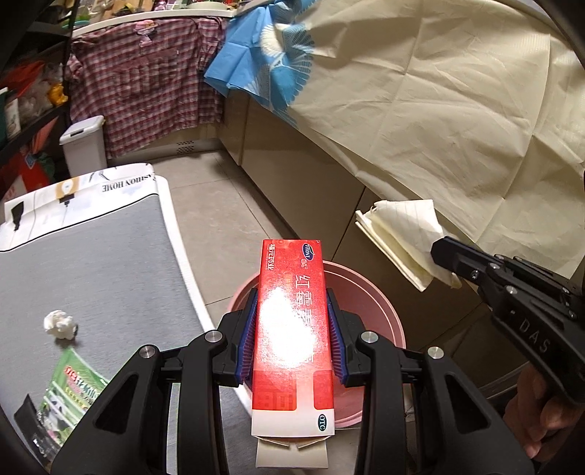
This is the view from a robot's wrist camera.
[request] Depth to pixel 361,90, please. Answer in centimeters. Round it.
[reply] 29 centimeters.
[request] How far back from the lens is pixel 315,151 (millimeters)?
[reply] 493 millimeters.
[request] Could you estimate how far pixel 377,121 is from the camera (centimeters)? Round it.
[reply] 28 centimeters.
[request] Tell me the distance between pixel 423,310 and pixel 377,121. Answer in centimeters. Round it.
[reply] 33 centimeters.
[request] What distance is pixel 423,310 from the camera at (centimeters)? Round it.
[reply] 34 centimeters.
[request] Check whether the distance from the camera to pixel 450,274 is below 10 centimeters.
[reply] No.
